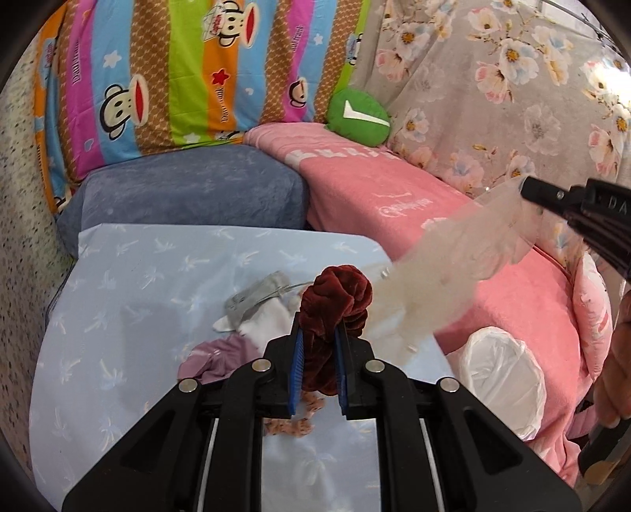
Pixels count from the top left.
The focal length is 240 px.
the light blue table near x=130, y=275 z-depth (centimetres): 31.5
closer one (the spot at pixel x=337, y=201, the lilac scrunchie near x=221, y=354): lilac scrunchie near x=221, y=354
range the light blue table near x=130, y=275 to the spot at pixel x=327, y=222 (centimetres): 56.5
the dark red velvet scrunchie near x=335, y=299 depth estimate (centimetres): 11.9
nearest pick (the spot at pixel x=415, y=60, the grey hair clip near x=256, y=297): grey hair clip near x=256, y=297
